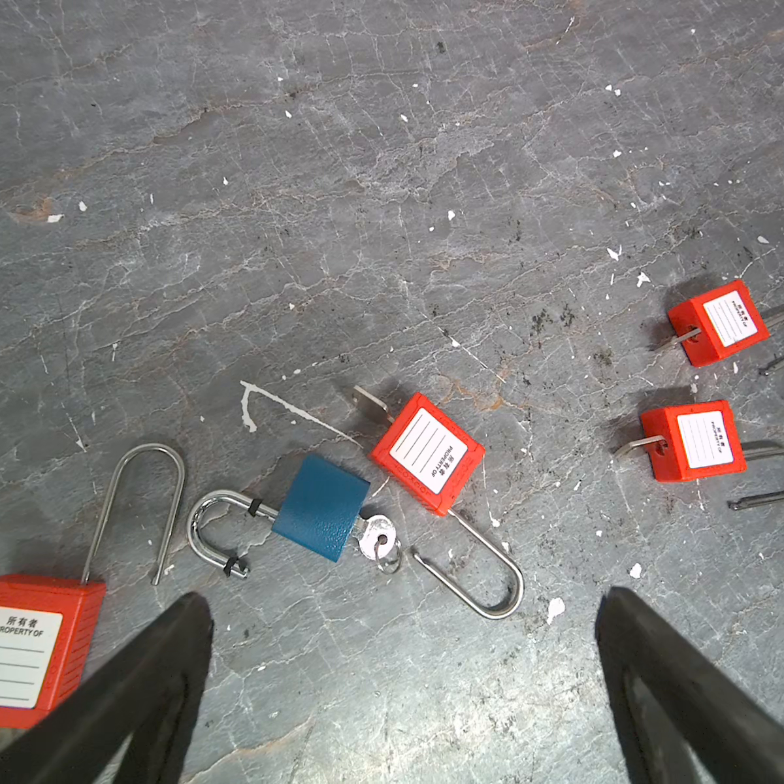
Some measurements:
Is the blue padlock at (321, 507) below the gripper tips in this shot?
no
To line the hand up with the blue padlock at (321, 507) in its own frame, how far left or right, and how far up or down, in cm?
left by 3.8 centimetres; down by 5.7 centimetres
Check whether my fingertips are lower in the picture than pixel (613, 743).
no
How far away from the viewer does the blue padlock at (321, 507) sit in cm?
approx. 20.4 centimetres
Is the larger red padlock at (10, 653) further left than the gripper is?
yes
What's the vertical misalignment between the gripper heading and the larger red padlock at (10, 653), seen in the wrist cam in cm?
down by 7.6 centimetres
